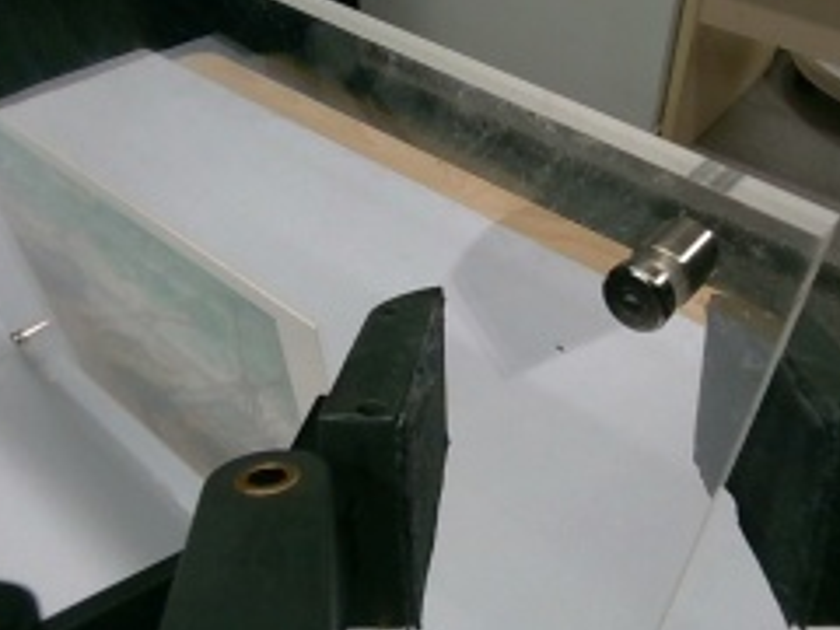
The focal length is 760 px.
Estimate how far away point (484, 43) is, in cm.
162.6
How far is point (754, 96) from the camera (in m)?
1.80
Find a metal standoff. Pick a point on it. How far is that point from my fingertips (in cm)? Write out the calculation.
Where the fingertips would meet: at (576, 358), depth ≈ 11.2 cm
Metal standoff: at (656, 274), depth ≈ 7.5 cm
Ahead = object depth - fingertip depth = 7.5 - 11.2 = -3.7 cm
Right of the fingertips ≈ 0.5 cm
Down from the fingertips ≈ -1.1 cm
Straight-line distance = √(ahead² + right² + down²) = √((-3.7)² + 0.5² + (-1.1)²) = 3.9 cm
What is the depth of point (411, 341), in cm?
8.6
